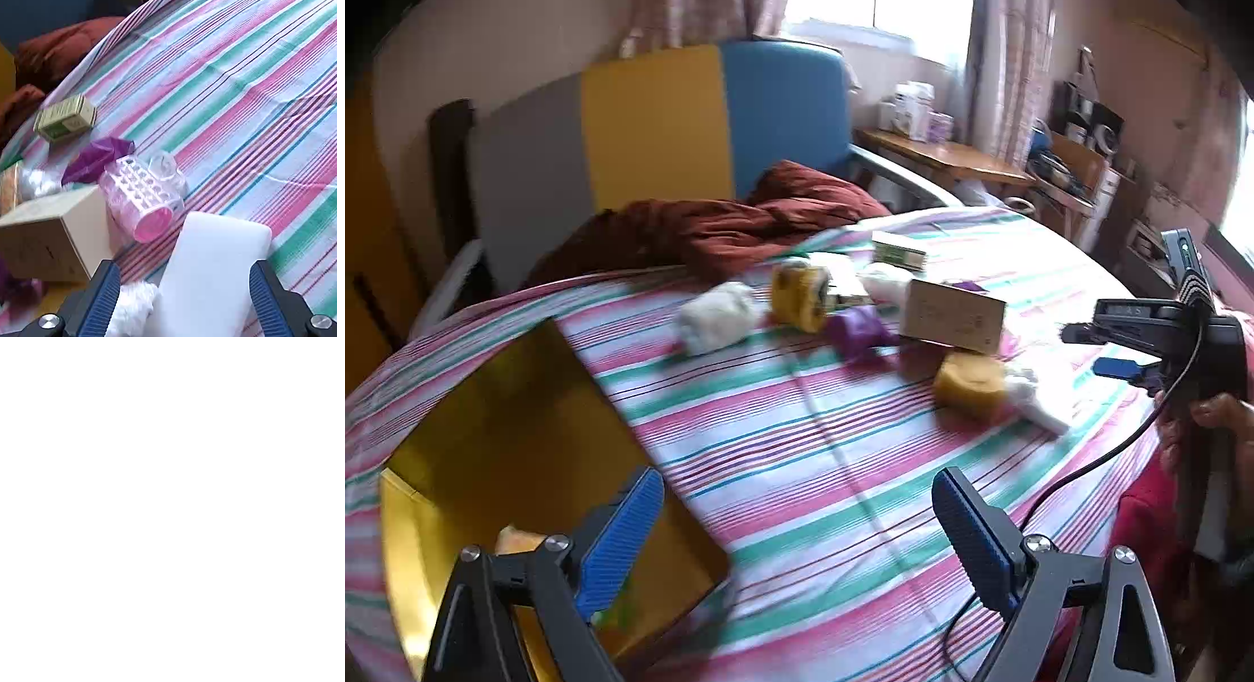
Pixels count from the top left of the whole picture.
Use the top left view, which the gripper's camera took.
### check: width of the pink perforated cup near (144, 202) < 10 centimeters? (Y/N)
Y

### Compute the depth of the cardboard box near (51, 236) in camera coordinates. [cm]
~17.0 centimeters

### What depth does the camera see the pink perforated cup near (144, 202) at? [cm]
~19.3 centimeters

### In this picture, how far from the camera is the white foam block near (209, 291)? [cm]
~15.8 centimeters

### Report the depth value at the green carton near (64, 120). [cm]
~29.0 centimeters

